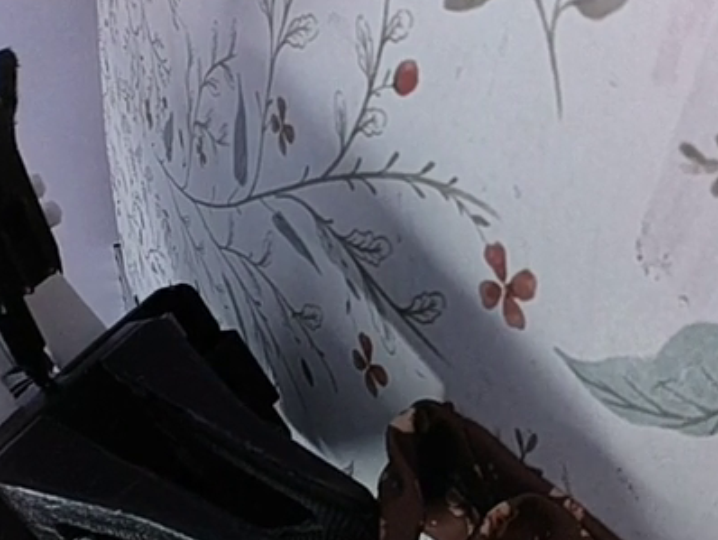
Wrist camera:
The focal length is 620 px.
**Question:** For this image, is the camera closer to the spot at (x=543, y=459) or not, when compared with the spot at (x=78, y=286)? Return a boolean.
**Answer:** true

**Question:** For this image, is the camera closer to the spot at (x=473, y=138) or not, when compared with the spot at (x=202, y=414)? Return a boolean.
**Answer:** true

**Question:** For this image, is the camera closer to the spot at (x=653, y=239) or not, when compared with the spot at (x=83, y=103)? Return a boolean.
**Answer:** true

